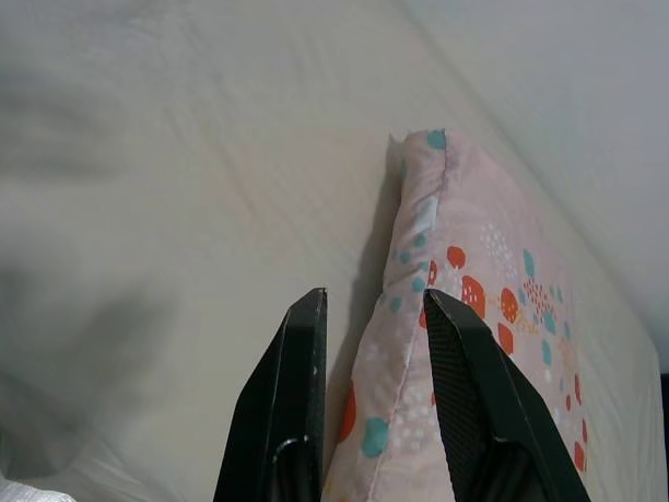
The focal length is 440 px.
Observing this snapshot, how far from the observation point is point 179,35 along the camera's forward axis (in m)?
0.472

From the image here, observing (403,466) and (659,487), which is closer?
(403,466)

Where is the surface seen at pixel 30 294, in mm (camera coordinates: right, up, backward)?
(-217, -31, -317)

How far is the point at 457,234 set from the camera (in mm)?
454

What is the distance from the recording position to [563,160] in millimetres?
888

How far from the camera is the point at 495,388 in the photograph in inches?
3.00

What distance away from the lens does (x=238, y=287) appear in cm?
40.4

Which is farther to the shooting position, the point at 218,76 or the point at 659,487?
the point at 659,487

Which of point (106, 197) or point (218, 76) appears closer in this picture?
point (106, 197)

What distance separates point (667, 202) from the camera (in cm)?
84.6

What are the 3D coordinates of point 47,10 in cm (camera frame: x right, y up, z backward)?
(-26.3, 22.0, -40.4)

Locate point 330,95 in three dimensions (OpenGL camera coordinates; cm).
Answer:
(-0.5, 20.4, -57.8)

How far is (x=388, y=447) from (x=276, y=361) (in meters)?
0.298

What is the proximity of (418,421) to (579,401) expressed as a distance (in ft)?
1.388

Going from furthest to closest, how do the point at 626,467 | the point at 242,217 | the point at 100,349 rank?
the point at 626,467, the point at 242,217, the point at 100,349

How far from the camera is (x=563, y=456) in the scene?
2.59 inches

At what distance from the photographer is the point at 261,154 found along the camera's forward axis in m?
0.475

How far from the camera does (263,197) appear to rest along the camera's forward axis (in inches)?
17.97

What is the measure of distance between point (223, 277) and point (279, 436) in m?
0.344

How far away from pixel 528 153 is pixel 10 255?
0.854 metres

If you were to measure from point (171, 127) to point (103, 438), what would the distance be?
274mm

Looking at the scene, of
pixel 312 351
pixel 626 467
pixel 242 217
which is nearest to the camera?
pixel 312 351

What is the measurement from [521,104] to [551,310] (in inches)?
19.55
